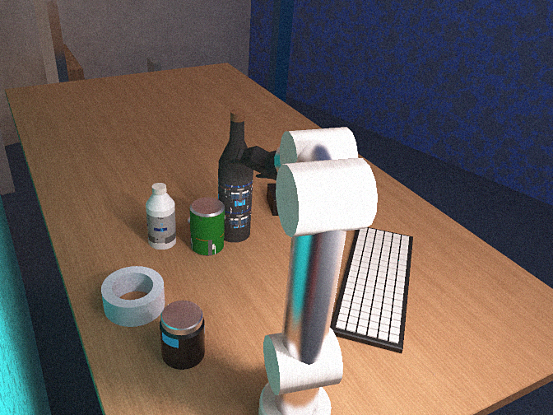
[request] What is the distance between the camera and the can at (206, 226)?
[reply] It's 1071 millimeters away.
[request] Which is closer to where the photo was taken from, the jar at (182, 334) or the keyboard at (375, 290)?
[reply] Closer: the jar
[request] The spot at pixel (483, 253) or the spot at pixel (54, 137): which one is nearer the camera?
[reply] The spot at pixel (483, 253), I think.
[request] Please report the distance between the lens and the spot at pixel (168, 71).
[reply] It's roughly 2117 millimeters from the lens.
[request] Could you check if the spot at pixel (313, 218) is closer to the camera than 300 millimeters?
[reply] no
